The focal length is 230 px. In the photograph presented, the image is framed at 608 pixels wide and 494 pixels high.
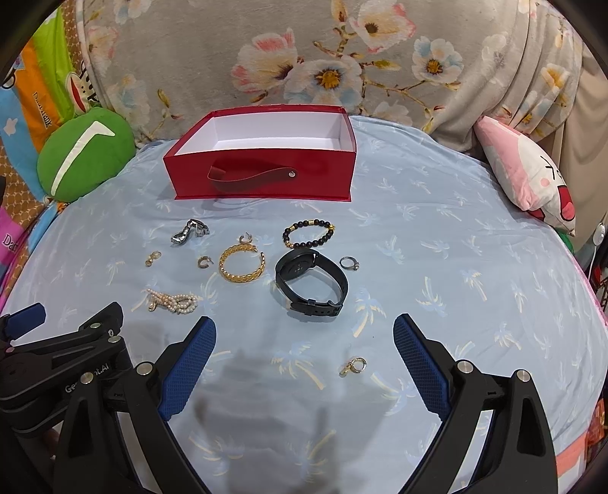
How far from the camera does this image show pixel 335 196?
38.7 cm

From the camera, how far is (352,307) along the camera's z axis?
249 millimetres

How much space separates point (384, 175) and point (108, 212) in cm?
60.9

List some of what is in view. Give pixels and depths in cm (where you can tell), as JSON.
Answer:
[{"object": "pearl strand", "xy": [173, 302]}, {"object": "black beaded bracelet", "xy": [309, 233]}, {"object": "gold bangle", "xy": [242, 263]}, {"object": "open red box", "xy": [262, 179], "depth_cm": 34.3}, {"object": "pink cushion", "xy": [528, 179]}, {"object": "ring", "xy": [349, 263]}]

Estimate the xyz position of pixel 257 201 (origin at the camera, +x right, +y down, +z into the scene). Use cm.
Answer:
(-8.0, -9.1, 38.3)

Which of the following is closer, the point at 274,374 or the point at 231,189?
the point at 274,374

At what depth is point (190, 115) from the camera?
55.2 centimetres

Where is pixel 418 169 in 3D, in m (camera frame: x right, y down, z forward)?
(0.274, -0.208, 0.498)

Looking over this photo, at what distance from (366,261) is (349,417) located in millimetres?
188

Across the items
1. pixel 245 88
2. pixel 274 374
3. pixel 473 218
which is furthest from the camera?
pixel 245 88

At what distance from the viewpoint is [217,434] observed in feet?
0.497

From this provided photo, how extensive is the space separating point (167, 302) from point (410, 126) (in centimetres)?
76.6

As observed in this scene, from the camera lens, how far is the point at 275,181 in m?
0.356

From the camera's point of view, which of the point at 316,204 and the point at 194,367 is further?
the point at 316,204

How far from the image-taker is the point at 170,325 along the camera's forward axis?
0.223 metres

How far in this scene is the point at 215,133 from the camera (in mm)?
519

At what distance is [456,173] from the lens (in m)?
0.506

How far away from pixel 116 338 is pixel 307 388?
0.163 metres
